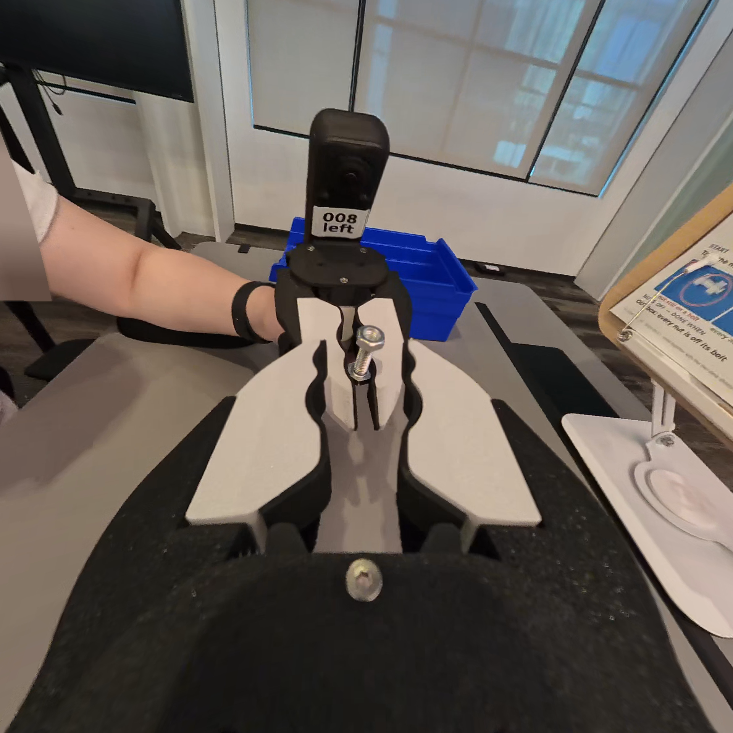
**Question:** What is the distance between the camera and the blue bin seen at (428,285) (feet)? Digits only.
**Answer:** 1.4

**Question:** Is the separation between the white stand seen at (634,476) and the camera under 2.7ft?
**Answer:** Yes

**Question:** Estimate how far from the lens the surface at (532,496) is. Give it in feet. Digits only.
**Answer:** 0.2

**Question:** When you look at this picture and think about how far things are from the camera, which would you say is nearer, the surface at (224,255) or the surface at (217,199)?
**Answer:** surface at (224,255)

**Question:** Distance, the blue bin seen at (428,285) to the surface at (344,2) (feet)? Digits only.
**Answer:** 8.8

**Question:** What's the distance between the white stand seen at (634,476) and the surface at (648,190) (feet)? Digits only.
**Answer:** 11.1

